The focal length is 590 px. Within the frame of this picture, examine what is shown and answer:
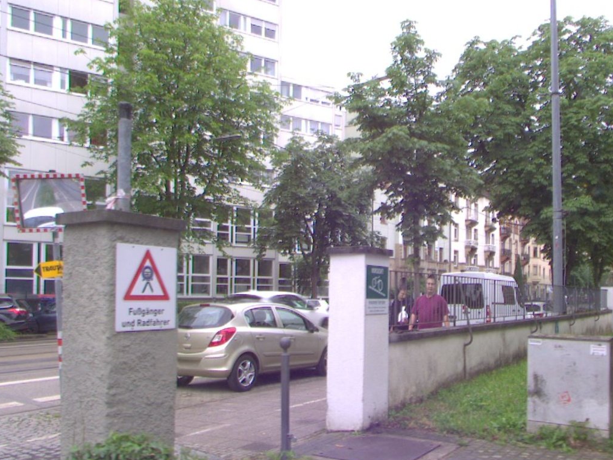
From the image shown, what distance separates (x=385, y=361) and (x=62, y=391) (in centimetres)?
632

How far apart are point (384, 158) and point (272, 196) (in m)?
31.6

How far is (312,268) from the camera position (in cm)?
4082

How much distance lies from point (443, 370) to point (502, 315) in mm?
3233

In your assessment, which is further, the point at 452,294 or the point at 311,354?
the point at 311,354

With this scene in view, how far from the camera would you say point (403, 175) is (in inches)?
627

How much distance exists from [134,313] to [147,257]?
1.16ft

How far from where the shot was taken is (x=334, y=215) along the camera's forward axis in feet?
133

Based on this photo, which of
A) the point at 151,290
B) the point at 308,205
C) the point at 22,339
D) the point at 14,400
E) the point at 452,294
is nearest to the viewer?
the point at 151,290

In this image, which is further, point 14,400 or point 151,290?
point 14,400

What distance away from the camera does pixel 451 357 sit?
803 cm

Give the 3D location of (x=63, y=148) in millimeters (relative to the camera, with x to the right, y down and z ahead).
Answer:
(-13381, -4296, 35266)

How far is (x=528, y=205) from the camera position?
91.4 feet

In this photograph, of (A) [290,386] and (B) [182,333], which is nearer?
(B) [182,333]

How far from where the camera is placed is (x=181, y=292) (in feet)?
13.3

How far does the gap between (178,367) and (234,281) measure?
1627 inches

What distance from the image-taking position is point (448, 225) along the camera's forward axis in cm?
1712

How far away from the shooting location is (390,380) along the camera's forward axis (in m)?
6.55

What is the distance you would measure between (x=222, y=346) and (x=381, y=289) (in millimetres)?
4191

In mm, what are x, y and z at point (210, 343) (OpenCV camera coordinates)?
(-1492, 1742, 9483)

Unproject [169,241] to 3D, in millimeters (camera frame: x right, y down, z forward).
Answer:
(-891, 79, 4028)

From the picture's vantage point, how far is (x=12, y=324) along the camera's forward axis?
74.0 feet

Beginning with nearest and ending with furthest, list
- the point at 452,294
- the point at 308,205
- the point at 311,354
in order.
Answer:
1. the point at 452,294
2. the point at 311,354
3. the point at 308,205
